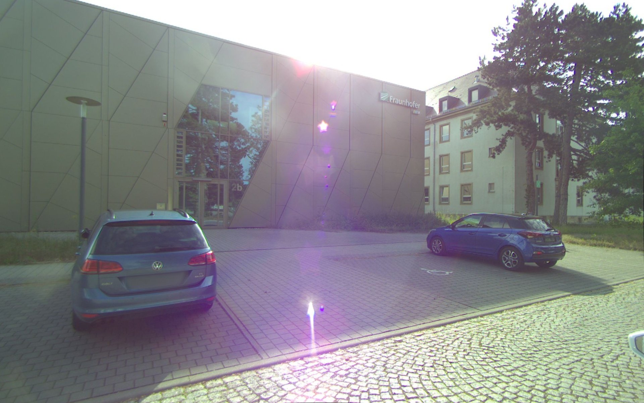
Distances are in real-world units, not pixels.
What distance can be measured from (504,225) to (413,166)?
54.4 ft

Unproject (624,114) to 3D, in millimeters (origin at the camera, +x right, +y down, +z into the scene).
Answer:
(15098, -4310, 16608)

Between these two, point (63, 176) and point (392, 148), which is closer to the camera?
point (63, 176)

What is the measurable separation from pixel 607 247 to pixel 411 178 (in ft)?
41.9

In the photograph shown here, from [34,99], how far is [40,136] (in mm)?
1521

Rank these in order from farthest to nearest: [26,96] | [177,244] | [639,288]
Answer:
[26,96], [639,288], [177,244]

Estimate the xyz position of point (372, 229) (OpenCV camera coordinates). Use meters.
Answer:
(2.68, 1.35, 18.32)

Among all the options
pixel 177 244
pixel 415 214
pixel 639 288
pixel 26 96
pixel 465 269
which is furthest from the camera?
pixel 415 214

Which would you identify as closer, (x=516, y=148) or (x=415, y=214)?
(x=415, y=214)

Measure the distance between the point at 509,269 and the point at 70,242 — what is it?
1185 centimetres

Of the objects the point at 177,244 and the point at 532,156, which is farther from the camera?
the point at 532,156

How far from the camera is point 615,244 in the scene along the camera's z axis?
47.9ft

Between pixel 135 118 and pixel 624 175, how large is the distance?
920 inches

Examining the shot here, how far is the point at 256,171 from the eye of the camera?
18.9 m

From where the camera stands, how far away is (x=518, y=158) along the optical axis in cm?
3186

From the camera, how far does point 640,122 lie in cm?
1581

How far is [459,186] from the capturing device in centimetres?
3646

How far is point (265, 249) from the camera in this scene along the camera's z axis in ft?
35.1

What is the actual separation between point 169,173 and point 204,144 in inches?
862

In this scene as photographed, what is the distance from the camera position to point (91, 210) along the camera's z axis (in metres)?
14.9

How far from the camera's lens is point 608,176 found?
16.1 m

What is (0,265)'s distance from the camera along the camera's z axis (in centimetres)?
741

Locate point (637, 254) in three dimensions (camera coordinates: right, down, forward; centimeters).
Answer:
(1109, 173, 1171)
